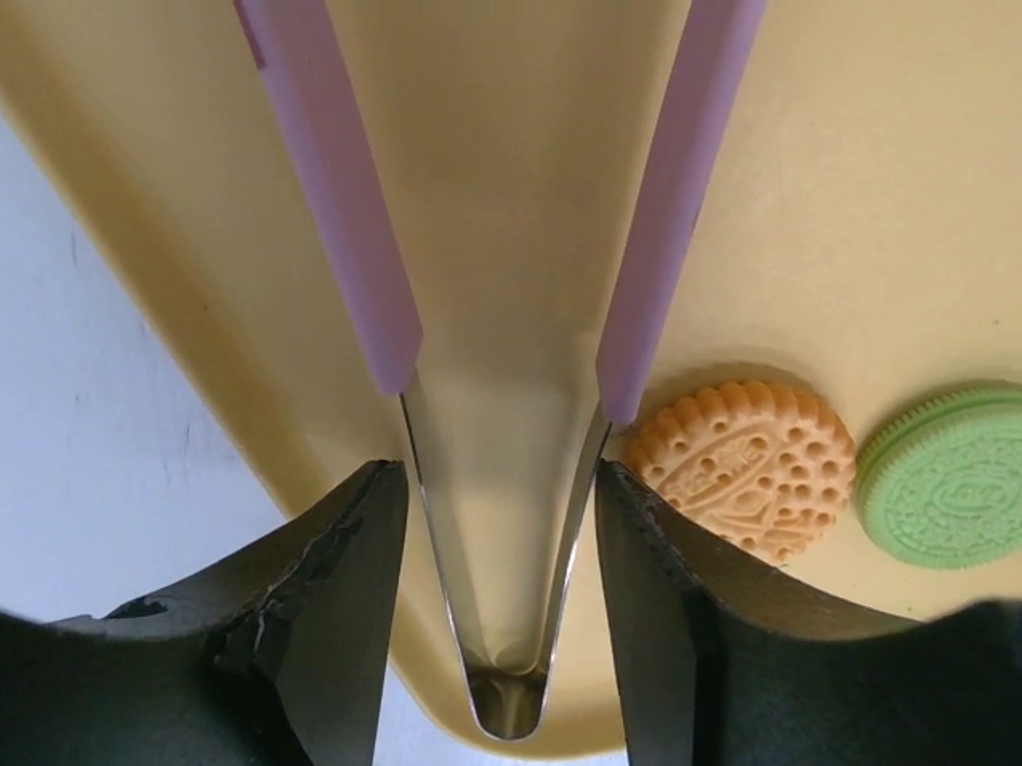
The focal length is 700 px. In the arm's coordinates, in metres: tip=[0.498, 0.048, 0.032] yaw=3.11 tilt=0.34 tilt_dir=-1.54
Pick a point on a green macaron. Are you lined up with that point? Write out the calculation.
Green macaron: at (974, 468)
Spot straight below the gripper: (501, 459)
Error right in the picture ≈ 0.098 m
Error up in the picture ≈ 0.007 m
Picture right, in the arm's axes = (cos(yaw), sin(yaw)) = (cos(3.11), sin(3.11)) = (-1.000, 0.032)
Picture up, in the arm's axes = (-sin(yaw), cos(yaw)) = (-0.032, -1.000)
Move = error right · picture right + error up · picture up = 0.098 · (-1.000, 0.032) + 0.007 · (-0.032, -1.000) = (-0.098, -0.004) m
Goal = tip + move = (0.498, 0.048) + (-0.098, -0.004) = (0.400, 0.044) m
Distance to move = √((-0.098)² + (-0.004)²) = 0.098 m
Lined up (within 0.02 m)? 0.098 ≥ 0.02, so no
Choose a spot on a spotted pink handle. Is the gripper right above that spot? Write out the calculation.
Spotted pink handle: at (710, 55)
Spot straight below the gripper: (501, 459)
Error right in the picture ≈ 0.031 m
Error up in the picture ≈ 0.083 m
Picture right, in the arm's axes = (cos(yaw), sin(yaw)) = (cos(3.11), sin(3.11)) = (-1.000, 0.032)
Picture up, in the arm's axes = (-sin(yaw), cos(yaw)) = (-0.032, -1.000)
Move = error right · picture right + error up · picture up = 0.031 · (-1.000, 0.032) + 0.083 · (-0.032, -1.000) = (-0.034, -0.082) m
Goal = tip + move = (0.498, 0.048) + (-0.034, -0.082) = (0.464, -0.034) m
Distance to move = √((-0.034)² + (-0.082)²) = 0.089 m
Lined up (within 0.02 m)? 0.089 ≥ 0.02, so no
